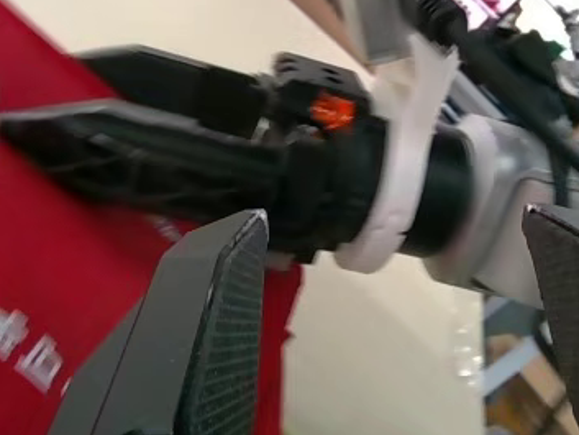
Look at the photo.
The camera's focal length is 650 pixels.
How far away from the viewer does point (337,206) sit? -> approx. 18.9 cm
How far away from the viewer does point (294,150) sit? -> approx. 17.9 cm
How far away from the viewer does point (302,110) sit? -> approx. 19.4 cm
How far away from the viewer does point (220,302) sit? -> approx. 7.5 cm
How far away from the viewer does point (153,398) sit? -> approx. 6.3 cm
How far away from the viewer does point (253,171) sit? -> approx. 17.7 cm
